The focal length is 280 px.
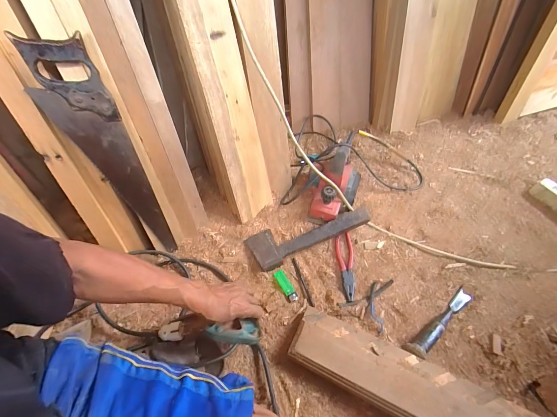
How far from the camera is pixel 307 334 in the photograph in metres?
0.597

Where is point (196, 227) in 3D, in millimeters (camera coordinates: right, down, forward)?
(-221, 51, 749)

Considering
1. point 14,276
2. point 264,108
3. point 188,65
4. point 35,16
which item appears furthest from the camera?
point 264,108

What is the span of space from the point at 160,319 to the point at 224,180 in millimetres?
379

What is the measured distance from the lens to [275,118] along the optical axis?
763 millimetres

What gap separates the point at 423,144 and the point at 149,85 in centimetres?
93.6

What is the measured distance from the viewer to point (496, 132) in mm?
1112

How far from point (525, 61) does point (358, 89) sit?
60.1 centimetres

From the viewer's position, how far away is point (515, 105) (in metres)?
1.111

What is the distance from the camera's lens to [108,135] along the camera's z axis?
1.740 feet

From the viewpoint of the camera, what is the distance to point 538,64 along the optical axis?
3.215 ft

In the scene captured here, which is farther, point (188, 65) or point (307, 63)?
point (307, 63)

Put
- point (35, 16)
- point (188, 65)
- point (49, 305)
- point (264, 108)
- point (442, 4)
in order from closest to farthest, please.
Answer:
point (49, 305) → point (35, 16) → point (188, 65) → point (264, 108) → point (442, 4)

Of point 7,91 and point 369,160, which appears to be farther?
point 369,160

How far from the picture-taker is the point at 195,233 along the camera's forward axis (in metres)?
0.755

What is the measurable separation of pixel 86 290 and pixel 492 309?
2.794ft

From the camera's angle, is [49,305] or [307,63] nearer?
[49,305]

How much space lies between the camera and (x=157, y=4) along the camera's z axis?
0.682m

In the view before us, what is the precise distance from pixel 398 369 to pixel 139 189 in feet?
2.145

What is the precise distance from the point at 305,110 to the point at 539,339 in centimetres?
96.7

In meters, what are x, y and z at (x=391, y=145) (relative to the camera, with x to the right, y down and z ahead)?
(0.413, -0.230, 1.018)

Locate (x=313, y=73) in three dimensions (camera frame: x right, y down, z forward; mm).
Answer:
(134, -515, 1067)

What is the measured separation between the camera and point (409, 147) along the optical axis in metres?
1.024
